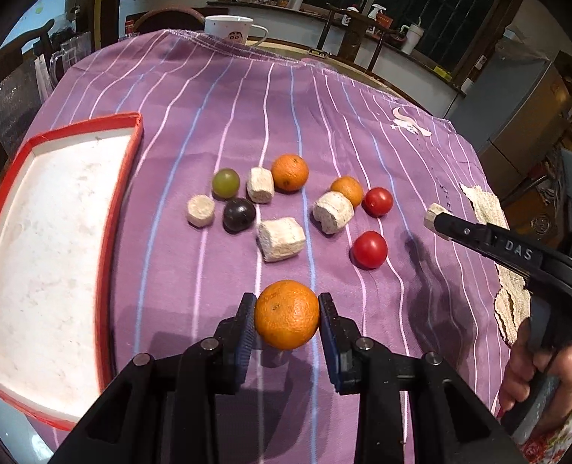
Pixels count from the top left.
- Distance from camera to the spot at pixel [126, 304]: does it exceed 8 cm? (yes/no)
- yes
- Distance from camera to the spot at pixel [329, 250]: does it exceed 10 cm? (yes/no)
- yes
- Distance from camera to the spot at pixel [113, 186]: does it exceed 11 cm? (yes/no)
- yes
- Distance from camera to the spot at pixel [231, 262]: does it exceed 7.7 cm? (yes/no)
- yes
